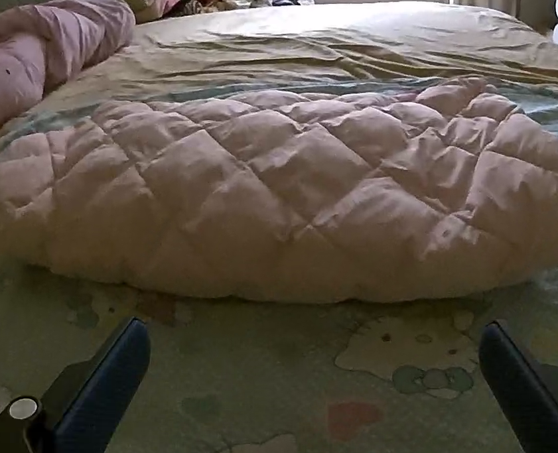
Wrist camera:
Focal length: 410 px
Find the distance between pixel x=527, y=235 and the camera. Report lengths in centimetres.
22.7 cm.
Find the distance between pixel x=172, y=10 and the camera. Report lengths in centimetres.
195.7 cm.
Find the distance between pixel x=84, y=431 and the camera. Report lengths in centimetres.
7.3 cm.
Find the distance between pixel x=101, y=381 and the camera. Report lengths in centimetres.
8.4 cm.
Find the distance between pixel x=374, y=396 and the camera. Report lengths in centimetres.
23.1 cm.
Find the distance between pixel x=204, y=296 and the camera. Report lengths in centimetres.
30.1 cm.
